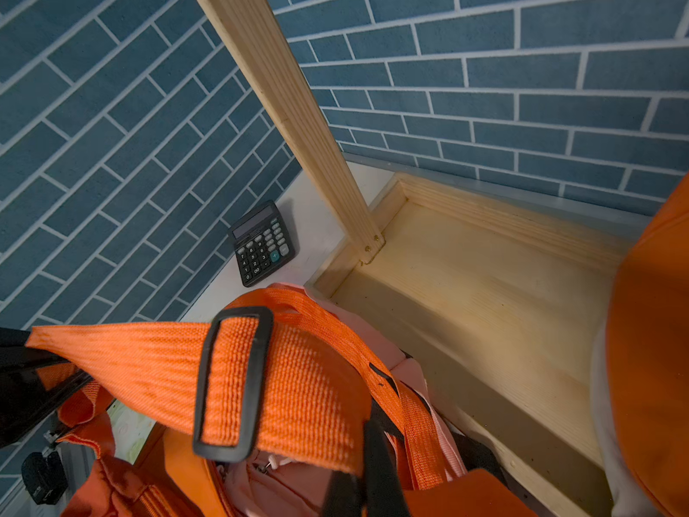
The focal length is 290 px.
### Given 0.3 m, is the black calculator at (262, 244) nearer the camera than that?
no

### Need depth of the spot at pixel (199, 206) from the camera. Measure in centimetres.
62.2

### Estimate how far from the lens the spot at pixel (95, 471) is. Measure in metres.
0.241

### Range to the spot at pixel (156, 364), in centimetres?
12.0

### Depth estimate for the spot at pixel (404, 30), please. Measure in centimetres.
36.7

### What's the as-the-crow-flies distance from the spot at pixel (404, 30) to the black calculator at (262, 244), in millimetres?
397

